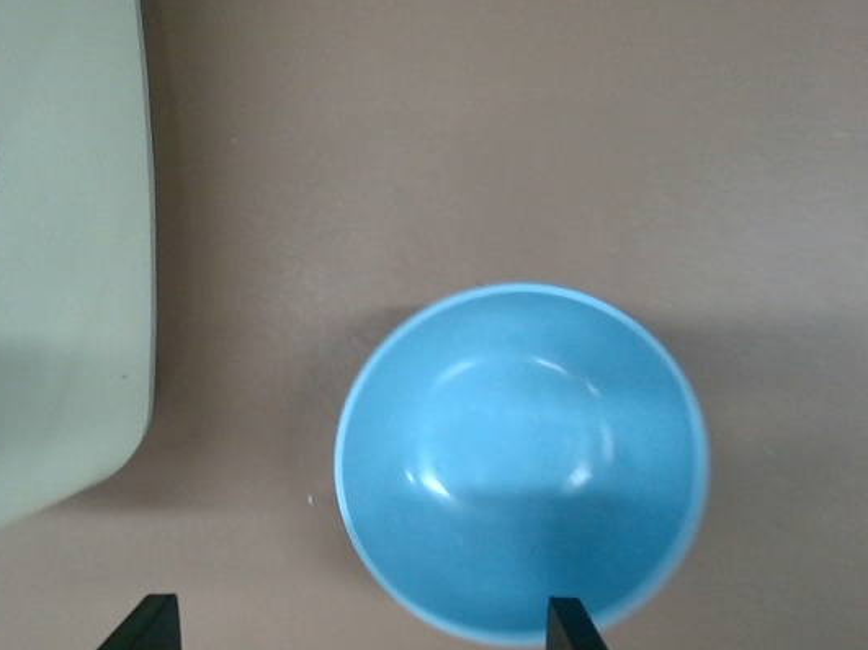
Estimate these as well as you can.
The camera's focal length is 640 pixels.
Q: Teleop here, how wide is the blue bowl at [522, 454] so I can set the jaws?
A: 13.5 cm
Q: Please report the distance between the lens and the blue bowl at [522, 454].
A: 26.0 cm
